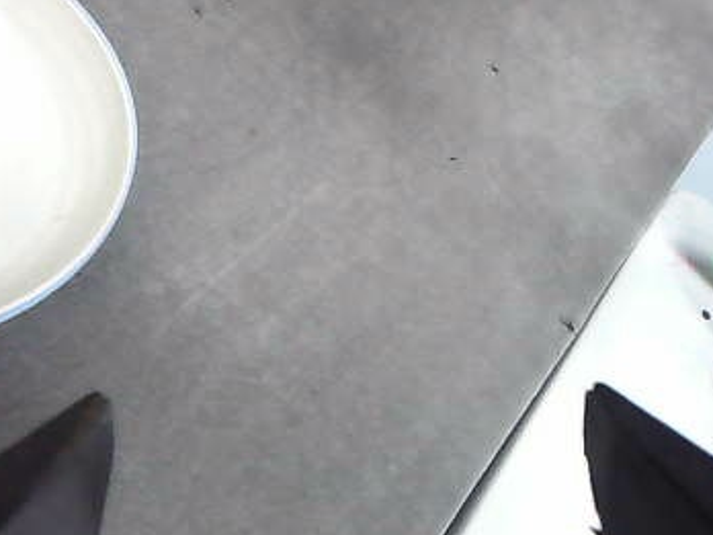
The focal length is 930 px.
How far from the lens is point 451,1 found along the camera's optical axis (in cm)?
55.9

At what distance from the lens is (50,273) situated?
326 mm

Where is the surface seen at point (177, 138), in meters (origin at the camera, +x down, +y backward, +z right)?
(-0.060, -0.427, -0.083)

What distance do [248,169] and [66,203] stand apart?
0.101 meters

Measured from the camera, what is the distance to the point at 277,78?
0.469 meters

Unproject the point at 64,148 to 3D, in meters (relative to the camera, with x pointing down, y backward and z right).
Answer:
(-0.049, -0.379, -0.120)

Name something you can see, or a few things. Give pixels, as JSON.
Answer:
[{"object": "blue plate", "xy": [101, 236]}]

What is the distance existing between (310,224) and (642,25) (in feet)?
1.075

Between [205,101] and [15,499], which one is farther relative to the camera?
[205,101]

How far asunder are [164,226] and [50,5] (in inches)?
4.13

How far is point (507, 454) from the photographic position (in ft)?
1.435

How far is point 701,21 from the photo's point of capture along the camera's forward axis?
2.200ft

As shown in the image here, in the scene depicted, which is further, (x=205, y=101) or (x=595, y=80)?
(x=595, y=80)

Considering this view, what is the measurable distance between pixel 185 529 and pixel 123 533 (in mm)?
23

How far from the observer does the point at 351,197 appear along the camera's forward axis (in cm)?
45.9

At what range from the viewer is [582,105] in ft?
1.869

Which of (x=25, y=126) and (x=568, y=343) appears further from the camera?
(x=568, y=343)

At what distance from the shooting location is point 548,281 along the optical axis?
494mm
